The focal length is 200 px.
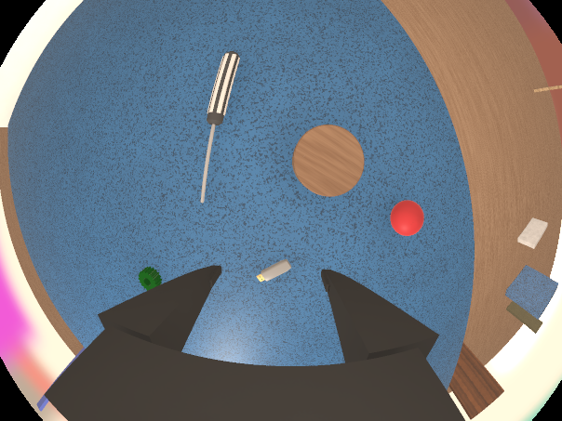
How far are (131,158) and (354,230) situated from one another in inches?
10.32

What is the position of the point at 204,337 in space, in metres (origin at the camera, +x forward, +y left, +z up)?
(0.231, 0.111, -0.181)

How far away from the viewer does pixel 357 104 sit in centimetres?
17.0

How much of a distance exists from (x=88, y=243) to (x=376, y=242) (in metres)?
0.402

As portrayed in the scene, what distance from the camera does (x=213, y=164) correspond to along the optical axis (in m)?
0.184

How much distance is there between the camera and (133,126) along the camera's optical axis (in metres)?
0.174

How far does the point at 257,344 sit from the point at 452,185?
0.331m

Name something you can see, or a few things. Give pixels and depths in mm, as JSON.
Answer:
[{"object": "screwdriver", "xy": [220, 101], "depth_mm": 156}, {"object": "ball", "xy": [407, 217], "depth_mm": 159}, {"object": "plug", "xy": [274, 270], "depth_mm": 198}, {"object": "cylinder", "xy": [328, 160], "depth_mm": 155}, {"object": "gear", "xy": [151, 276], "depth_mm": 196}]

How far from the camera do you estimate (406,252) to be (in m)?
0.201

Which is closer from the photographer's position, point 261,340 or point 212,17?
point 212,17

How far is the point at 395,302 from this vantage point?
0.709 feet

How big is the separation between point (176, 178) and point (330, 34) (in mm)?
227

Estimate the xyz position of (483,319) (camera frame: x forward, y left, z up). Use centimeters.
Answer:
(110.7, -216.2, -117.4)

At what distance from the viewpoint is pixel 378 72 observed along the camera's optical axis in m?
0.161

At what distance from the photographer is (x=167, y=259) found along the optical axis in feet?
0.675

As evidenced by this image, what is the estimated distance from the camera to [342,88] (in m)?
0.167

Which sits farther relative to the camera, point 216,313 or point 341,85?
point 216,313
